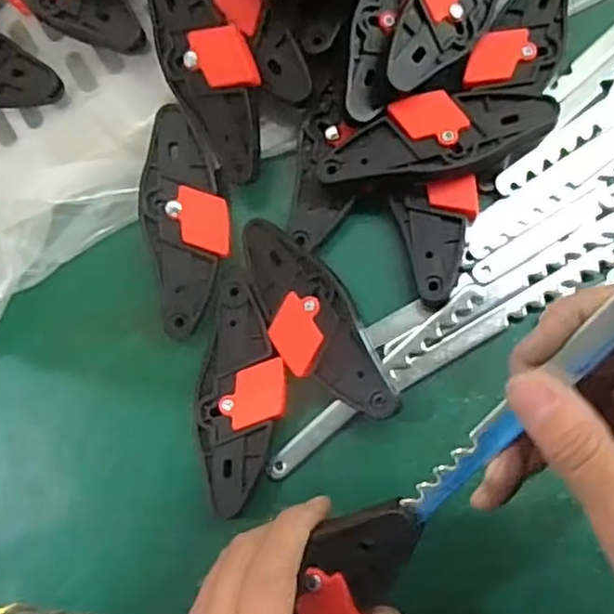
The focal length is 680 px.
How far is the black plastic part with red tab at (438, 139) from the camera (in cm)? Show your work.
Endpoints: (324, 143), (553, 126)
Physical size ≈ 12.4 cm
Size in the image = √((553 - 324)² + (143 - 126)²) = 230 px
Depth = focal length · physical size / size in the image = 680 · 12.4 / 230 = 36.7 cm
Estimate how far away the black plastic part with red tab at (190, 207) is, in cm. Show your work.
Endpoints: (159, 110), (205, 314)
Physical size ≈ 11.5 cm
Size in the image = √((205 - 159)² + (314 - 110)²) = 209 px
Depth = focal length · physical size / size in the image = 680 · 11.5 / 209 = 37.4 cm
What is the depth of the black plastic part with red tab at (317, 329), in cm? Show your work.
Endpoints: (261, 218), (357, 411)
Physical size ≈ 11.5 cm
Size in the image = √((357 - 261)² + (411 - 218)²) = 216 px
Depth = focal length · physical size / size in the image = 680 · 11.5 / 216 = 36.2 cm
